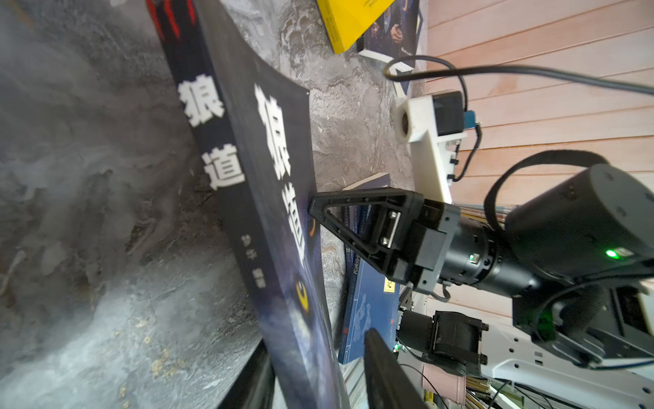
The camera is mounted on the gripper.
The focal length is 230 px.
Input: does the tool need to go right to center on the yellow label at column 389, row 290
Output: yep
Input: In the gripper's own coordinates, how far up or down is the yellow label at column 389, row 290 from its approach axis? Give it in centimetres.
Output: down: 16.4 cm
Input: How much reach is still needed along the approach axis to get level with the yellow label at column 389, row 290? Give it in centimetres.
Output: ~18.8 cm
